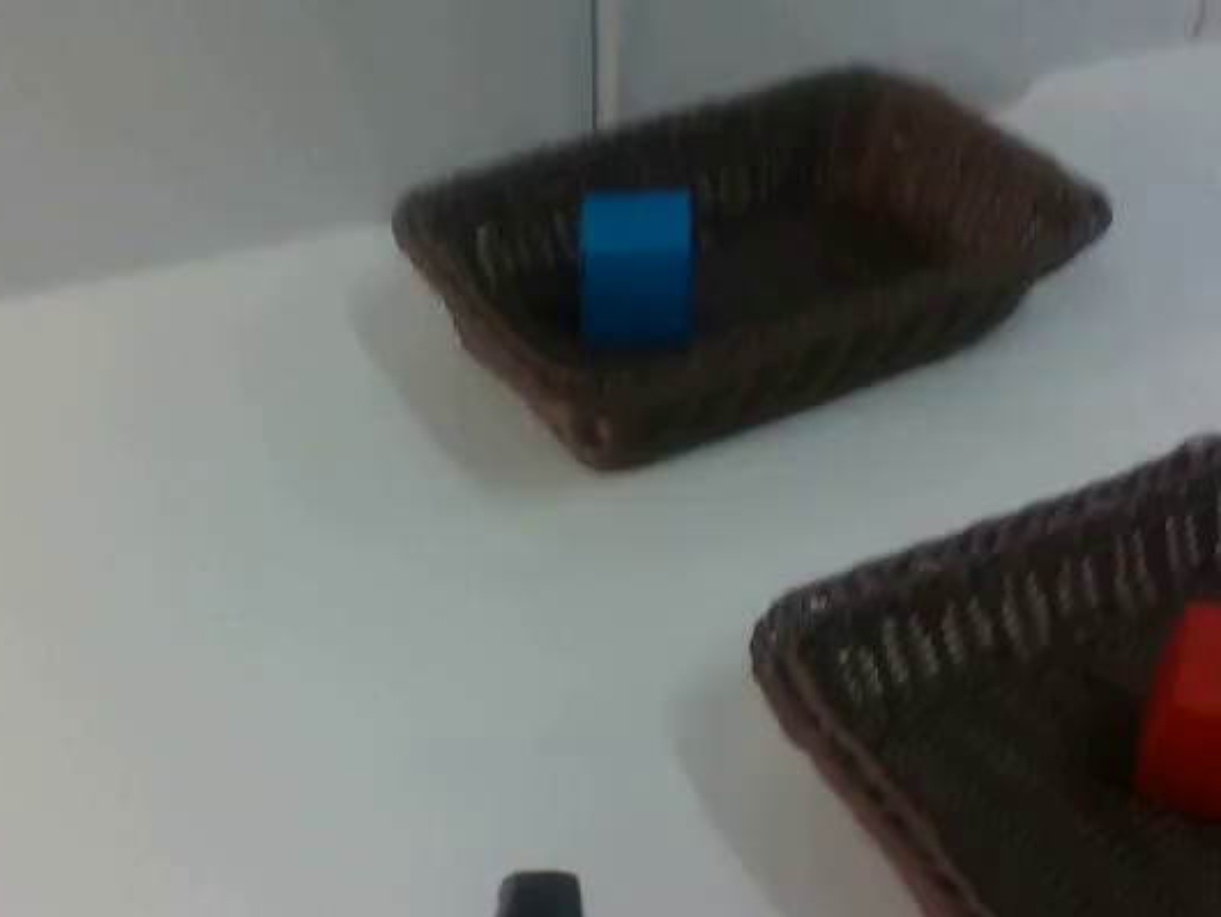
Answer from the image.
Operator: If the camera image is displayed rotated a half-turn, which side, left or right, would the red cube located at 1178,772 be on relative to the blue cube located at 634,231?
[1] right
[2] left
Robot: 2
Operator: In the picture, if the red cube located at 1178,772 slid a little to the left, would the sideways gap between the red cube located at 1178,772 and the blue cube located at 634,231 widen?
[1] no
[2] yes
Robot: 1
